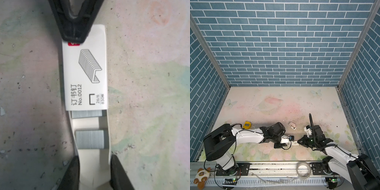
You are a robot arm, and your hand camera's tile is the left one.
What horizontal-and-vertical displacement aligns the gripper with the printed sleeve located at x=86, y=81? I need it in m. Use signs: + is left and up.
[0.005, 0.050]
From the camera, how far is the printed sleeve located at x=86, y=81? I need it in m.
0.089
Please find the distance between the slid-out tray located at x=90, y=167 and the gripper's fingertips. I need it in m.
0.005
